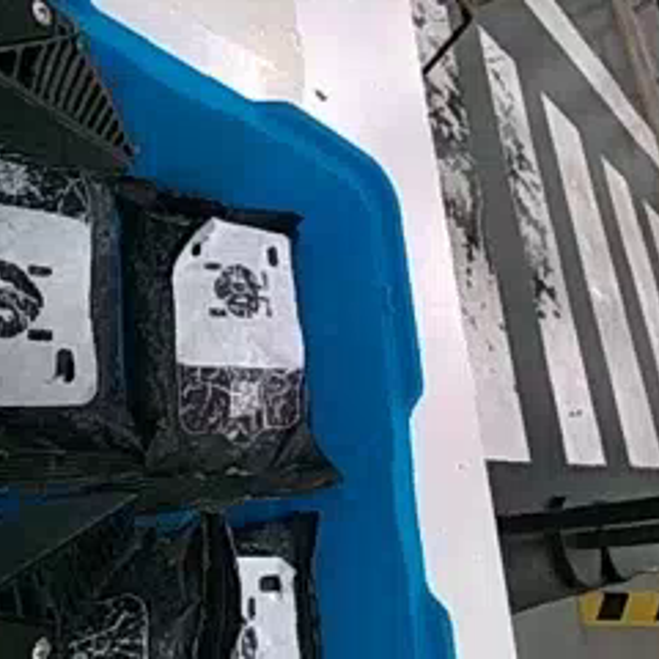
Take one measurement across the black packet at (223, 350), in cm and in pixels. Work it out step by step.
True span ≈ 12.9 cm
Edge pixels: (205, 202), (242, 499)
Span in the image = √((242 − 205)² + (499 − 202)²) = 299 px
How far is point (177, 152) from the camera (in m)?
0.252
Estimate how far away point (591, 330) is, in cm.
301.5
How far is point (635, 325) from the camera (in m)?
3.637
